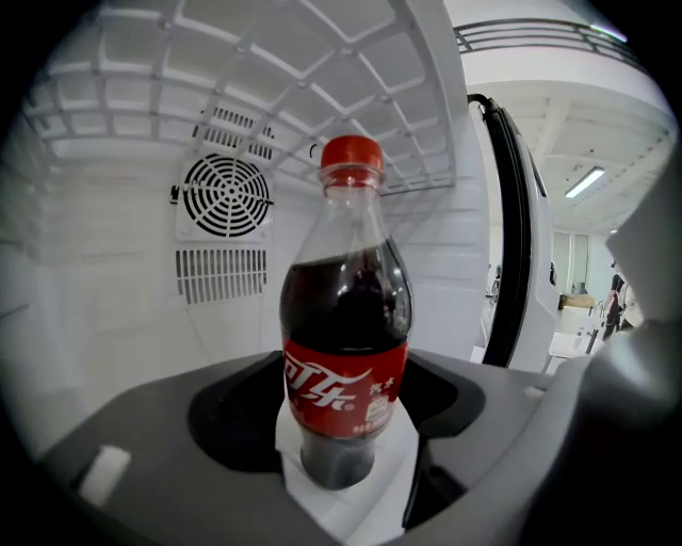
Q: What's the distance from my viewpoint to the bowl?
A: I don't see the bowl anywhere in the frame.
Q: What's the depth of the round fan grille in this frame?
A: That's 11.4 cm.
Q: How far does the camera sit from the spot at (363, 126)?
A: Around 18.9 cm.
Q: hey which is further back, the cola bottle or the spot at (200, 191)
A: That would be the spot at (200, 191).
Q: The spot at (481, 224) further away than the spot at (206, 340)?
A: Yep
